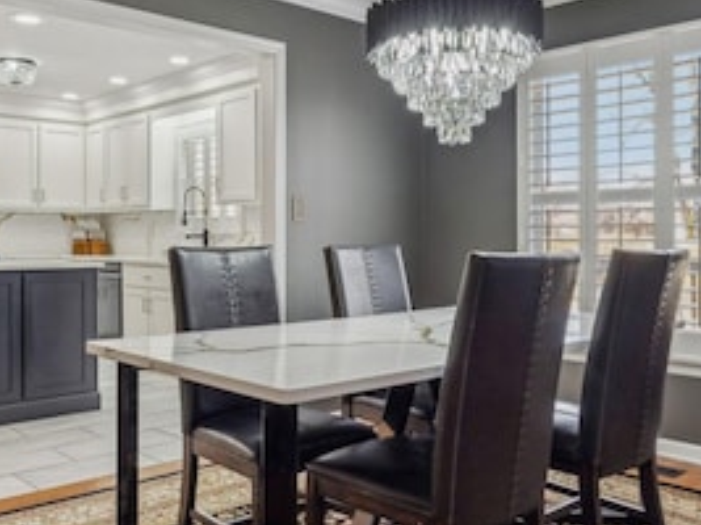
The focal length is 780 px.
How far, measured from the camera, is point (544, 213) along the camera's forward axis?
4.39 m

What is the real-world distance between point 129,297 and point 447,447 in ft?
19.1

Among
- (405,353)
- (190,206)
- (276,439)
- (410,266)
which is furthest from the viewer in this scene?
(190,206)

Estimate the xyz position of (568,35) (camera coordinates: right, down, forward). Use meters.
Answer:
(1.18, -1.24, 4.33)

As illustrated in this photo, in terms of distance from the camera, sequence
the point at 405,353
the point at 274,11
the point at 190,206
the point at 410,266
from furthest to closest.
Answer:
the point at 190,206 → the point at 410,266 → the point at 274,11 → the point at 405,353

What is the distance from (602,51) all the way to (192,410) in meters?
2.91

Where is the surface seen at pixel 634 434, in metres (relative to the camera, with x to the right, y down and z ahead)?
(0.85, 0.52, 2.43)

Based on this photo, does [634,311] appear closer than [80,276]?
Yes

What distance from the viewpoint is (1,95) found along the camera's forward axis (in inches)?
276

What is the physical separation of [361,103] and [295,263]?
3.55ft

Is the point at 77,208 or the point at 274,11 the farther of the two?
the point at 77,208

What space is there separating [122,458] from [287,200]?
7.42 ft

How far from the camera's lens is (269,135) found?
4.20 meters

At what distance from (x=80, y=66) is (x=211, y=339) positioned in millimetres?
4461

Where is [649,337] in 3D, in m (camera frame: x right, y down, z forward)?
(0.89, 0.22, 2.41)

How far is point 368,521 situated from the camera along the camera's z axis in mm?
2347

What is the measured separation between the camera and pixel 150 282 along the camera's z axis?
679 centimetres

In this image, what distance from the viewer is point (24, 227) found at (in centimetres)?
761

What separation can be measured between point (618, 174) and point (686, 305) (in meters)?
0.74

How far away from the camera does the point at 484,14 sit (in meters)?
2.46

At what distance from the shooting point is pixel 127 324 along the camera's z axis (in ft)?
23.6

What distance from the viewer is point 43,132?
739 cm
